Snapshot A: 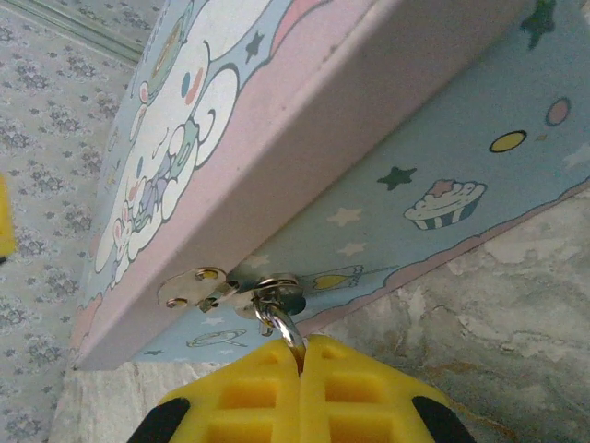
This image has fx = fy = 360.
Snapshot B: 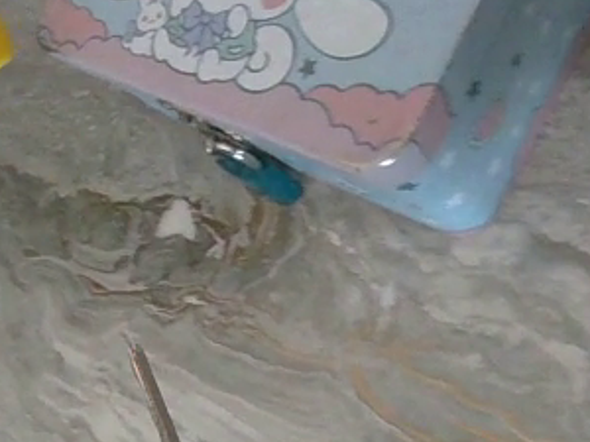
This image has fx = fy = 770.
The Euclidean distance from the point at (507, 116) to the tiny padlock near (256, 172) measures 90 millimetres.
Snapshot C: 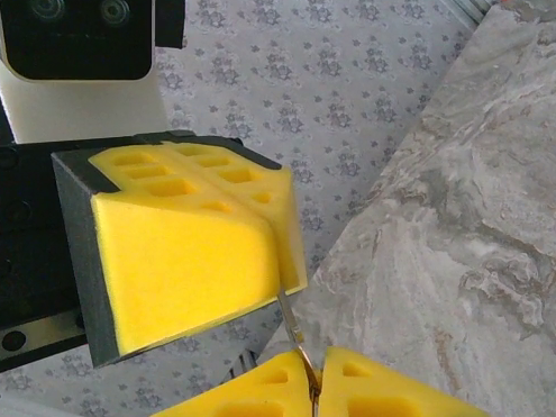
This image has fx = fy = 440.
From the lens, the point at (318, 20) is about 716 millimetres away.
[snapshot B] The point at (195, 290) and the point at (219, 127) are 95 millimetres apart.
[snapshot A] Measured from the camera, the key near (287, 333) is 86 millimetres away.
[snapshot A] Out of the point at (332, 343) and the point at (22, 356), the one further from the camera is the point at (22, 356).
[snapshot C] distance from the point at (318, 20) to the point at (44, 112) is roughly 653 millimetres
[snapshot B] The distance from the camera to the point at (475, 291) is 252 millimetres.
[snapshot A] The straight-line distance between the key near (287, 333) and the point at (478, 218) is 52 millimetres.
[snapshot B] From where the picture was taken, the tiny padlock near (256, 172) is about 280 millimetres away.
